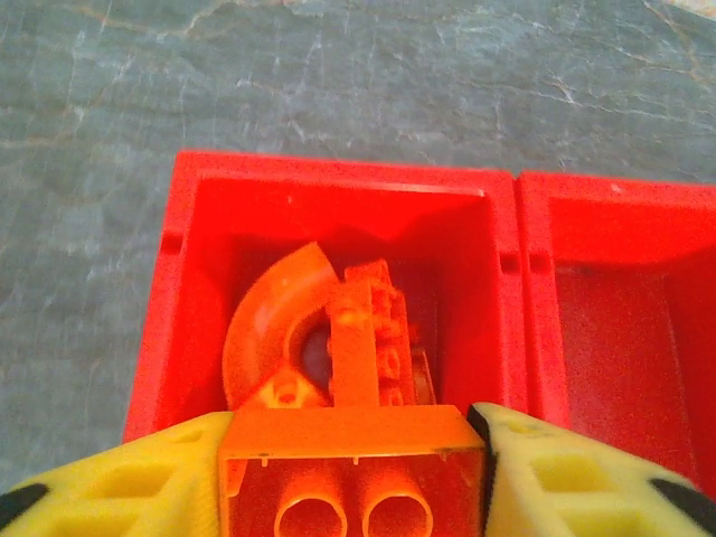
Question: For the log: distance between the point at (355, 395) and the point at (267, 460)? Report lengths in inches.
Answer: Somewhere around 3.1 in.

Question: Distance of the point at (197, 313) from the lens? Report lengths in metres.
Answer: Roughly 0.157 m from the viewpoint.

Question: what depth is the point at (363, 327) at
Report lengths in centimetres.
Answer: Somewhere near 16.3 cm.

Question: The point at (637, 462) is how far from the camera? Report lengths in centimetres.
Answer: It's roughly 6.7 cm from the lens.

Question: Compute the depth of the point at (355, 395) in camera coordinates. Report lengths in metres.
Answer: 0.155 m from the camera.

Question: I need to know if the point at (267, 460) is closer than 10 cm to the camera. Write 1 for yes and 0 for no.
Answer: 1

